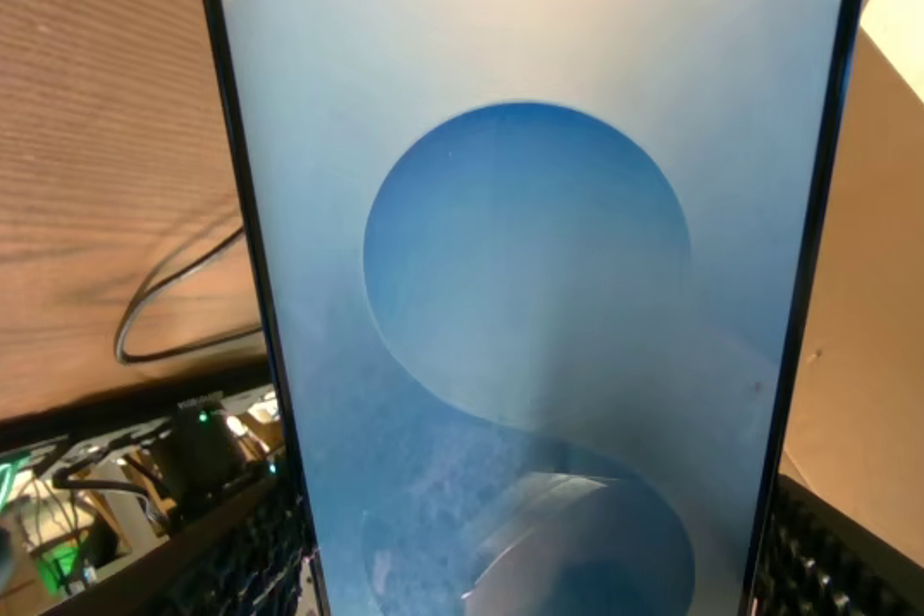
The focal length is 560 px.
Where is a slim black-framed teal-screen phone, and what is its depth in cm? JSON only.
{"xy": [535, 162], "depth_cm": 7.0}
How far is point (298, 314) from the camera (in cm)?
7.5
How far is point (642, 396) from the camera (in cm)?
7.9
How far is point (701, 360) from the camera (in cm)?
7.8
